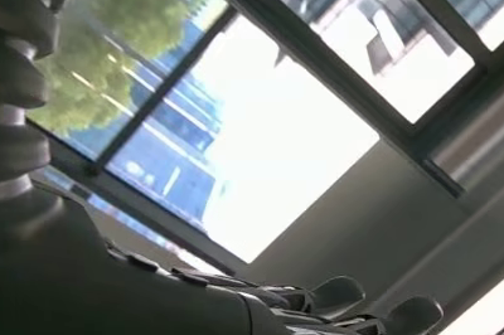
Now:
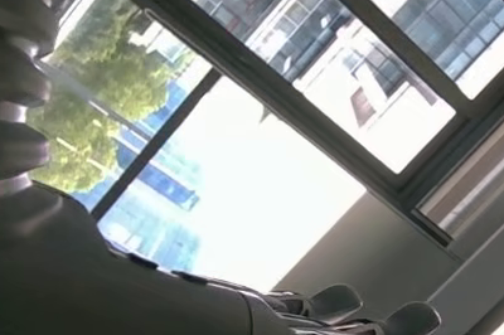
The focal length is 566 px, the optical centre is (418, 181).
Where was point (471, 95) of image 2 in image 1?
[492, 45]
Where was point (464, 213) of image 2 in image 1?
[477, 165]
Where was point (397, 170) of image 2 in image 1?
[412, 120]
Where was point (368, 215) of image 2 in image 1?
[381, 163]
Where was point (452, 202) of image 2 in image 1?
[466, 153]
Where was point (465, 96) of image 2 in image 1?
[485, 46]
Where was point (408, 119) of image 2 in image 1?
[425, 67]
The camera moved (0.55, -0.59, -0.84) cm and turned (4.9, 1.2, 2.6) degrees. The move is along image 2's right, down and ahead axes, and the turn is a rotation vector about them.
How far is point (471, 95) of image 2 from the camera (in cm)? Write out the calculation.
Match in image 1: (492, 45)
Lens distortion: small
Without the rotation = (492, 45) rotated by (-4.9, -1.2, -2.6) degrees = (474, 93)
Shift in x = 474 - 471 = 3 px, too small to triangulate
Estimated depth ≈ 215.3 cm
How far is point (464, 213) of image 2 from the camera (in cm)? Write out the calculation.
Match in image 1: (477, 165)
Lens distortion: small
Without the rotation = (477, 165) rotated by (-4.9, -1.2, -2.6) degrees = (465, 211)
Shift in y = 211 - 213 = -2 px, too small to triangulate
Estimated depth ≈ 225.9 cm
